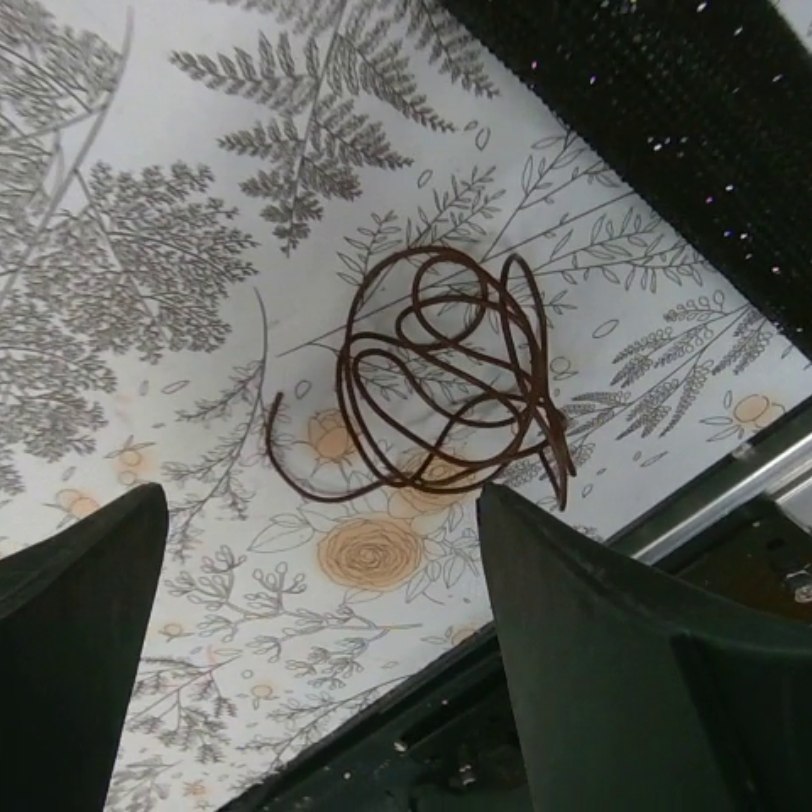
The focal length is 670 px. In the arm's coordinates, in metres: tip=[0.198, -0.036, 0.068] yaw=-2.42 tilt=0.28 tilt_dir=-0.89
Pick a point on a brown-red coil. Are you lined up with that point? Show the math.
Brown-red coil: at (437, 357)
Where the gripper would land: (321, 363)
Offset right in the picture: about 0.035 m
Offset up in the picture: about 0.002 m
Picture right, in the arm's axes = (cos(yaw), sin(yaw)) = (cos(-2.42), sin(-2.42)) = (-0.751, -0.661)
Picture up, in the arm's axes = (-sin(yaw), cos(yaw)) = (0.661, -0.751)
Move = offset right * picture right + offset up * picture up = 0.035 * (-0.751, -0.661) + 0.002 * (0.661, -0.751) = (-0.025, -0.025) m
Target = tip + move = (0.198, -0.036) + (-0.025, -0.025) = (0.173, -0.061) m
Distance to move = sqrt((-0.025)^2 + (-0.025)^2) = 0.035 m
Lined up (within 0.02 m)? 0.035 >= 0.02, so no
